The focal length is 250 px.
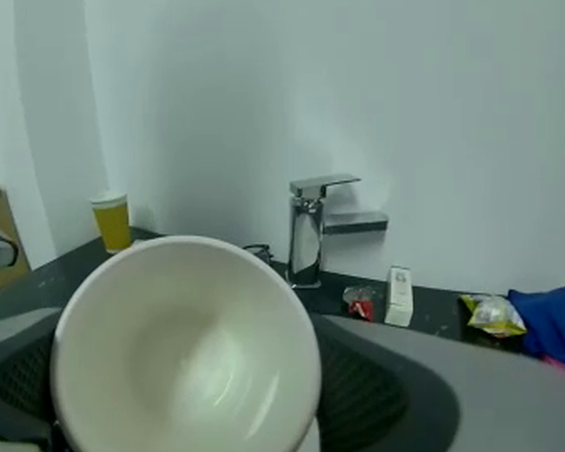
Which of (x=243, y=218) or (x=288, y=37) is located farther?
(x=243, y=218)

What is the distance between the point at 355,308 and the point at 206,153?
14.59 inches

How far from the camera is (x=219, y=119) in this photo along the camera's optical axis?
428 millimetres

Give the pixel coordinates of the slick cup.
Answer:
(167, 344)

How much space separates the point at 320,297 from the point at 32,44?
2.527 ft

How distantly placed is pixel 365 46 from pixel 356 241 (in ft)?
1.02

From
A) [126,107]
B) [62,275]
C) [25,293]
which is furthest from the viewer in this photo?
[126,107]

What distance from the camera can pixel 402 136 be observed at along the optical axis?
0.38m

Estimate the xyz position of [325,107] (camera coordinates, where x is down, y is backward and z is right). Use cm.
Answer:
(-18.0, -38.4, 7.5)

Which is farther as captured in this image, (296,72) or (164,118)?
(164,118)

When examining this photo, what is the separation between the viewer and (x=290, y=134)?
16.30 inches

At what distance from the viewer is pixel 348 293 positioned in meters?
0.41

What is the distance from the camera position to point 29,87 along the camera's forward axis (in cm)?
29.7

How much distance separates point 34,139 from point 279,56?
53.7cm

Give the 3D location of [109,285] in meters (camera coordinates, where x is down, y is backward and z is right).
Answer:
(0.025, -0.080, -0.063)

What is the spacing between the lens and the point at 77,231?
0.49 m

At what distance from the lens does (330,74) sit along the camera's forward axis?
1.182 feet

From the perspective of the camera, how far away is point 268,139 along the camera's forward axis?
0.43 metres
